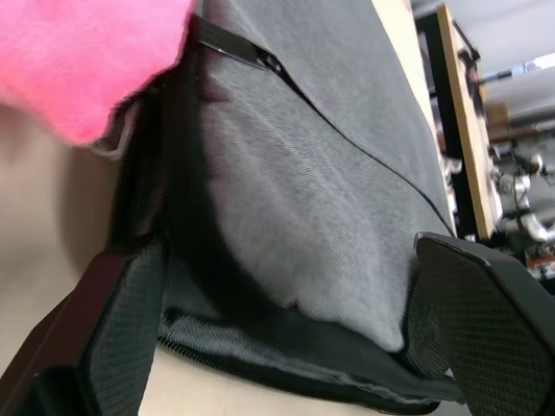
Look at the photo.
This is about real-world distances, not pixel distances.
pixel (310, 282) to pixel (73, 201) straight line - 7 cm.
pixel (41, 241) camera depth - 9 cm.
depth order pixel (128, 381) vs pixel (137, 174) - farther - Pixel (137, 174).
pixel (73, 201) camera distance - 10 cm.
pixel (200, 205) / pixel (303, 285) distance - 4 cm.
closer to camera (pixel (200, 205) vs pixel (310, 282)) - Pixel (200, 205).
pixel (303, 285) range from camera - 11 cm.
distance between pixel (41, 241) and pixel (137, 174) - 3 cm.
